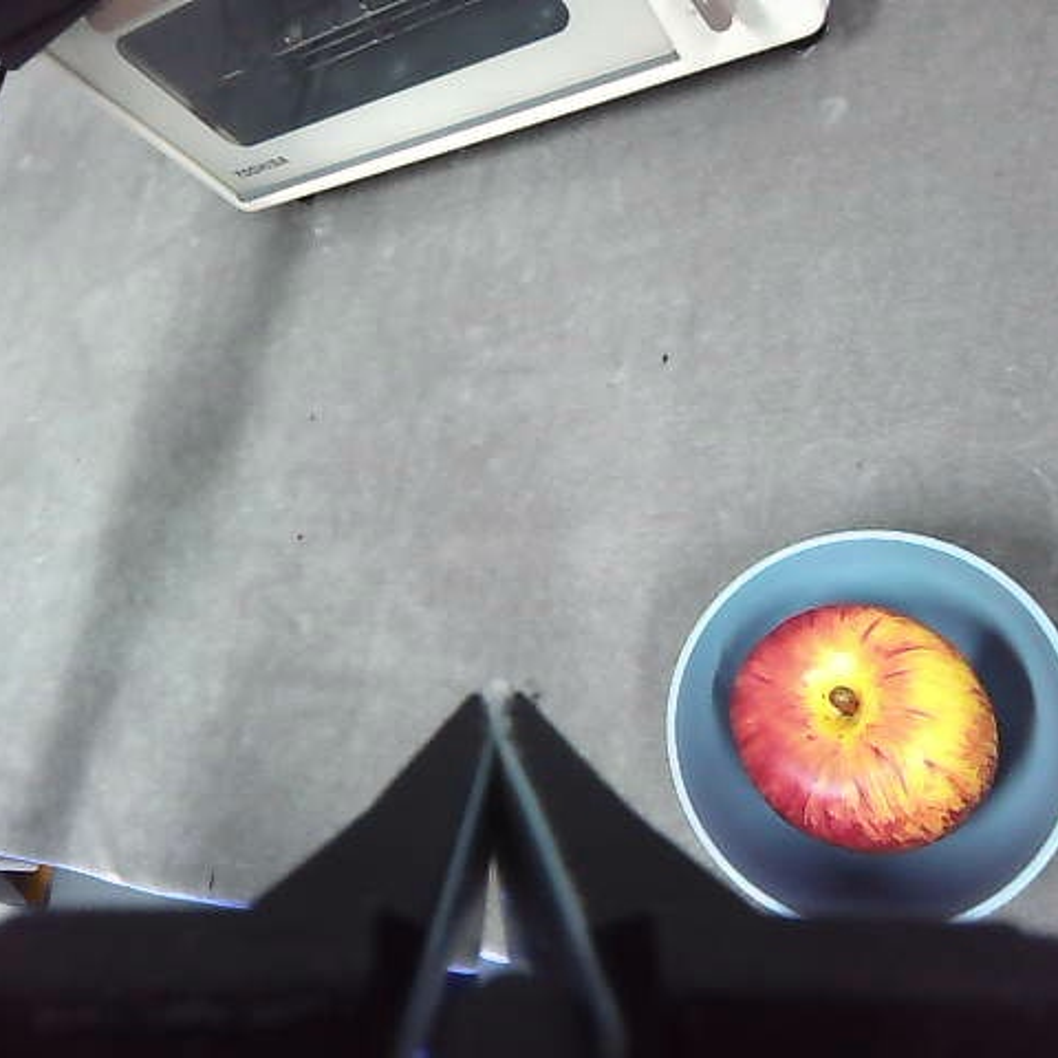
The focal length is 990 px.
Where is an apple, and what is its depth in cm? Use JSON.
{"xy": [862, 730], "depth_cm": 28.6}
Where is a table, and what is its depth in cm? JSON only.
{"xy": [327, 483], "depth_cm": 53.7}
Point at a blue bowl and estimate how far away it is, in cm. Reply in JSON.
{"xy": [1045, 730], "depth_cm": 29.2}
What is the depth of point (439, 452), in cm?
49.9
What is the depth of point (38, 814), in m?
0.577
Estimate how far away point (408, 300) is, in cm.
54.8
